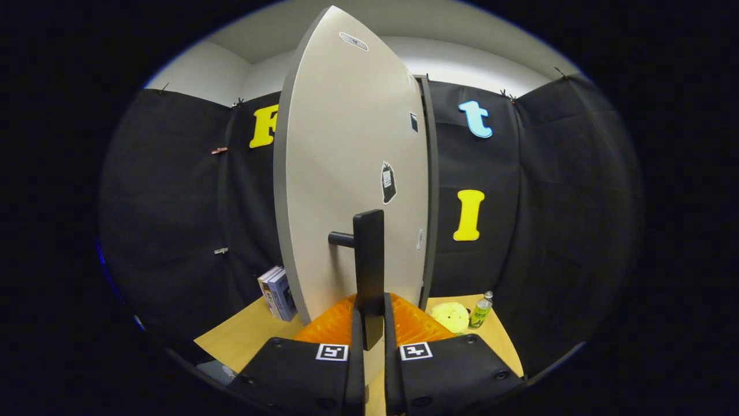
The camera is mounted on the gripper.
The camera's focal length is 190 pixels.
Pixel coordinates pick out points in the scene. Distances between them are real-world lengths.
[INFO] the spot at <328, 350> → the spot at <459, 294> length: 110.4 cm
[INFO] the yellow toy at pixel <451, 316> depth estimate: 53.5 cm
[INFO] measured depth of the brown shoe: not visible
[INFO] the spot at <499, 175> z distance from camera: 77.4 cm
